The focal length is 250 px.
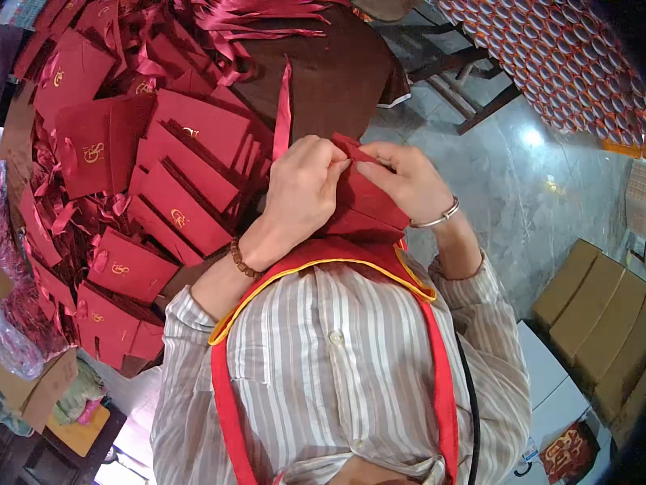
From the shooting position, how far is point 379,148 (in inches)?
8.93

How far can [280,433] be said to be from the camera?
12.8 cm

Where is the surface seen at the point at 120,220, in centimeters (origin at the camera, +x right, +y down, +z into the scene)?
(-32.3, -3.8, 30.1)

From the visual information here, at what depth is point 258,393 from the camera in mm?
142

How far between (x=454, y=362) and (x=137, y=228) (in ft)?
1.464

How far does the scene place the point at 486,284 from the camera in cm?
25.1

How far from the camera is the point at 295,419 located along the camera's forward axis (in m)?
0.131

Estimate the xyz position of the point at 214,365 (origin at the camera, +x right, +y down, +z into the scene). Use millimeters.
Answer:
(-88, 103, 175)

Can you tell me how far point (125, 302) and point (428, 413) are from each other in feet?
1.607

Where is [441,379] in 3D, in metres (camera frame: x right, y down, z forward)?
(0.089, 0.098, 0.146)

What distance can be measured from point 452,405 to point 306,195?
20.4cm

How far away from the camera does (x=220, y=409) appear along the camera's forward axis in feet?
0.479

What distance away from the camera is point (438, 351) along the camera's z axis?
0.164 metres

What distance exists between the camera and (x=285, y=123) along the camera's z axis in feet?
0.973

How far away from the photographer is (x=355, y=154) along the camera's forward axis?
242mm
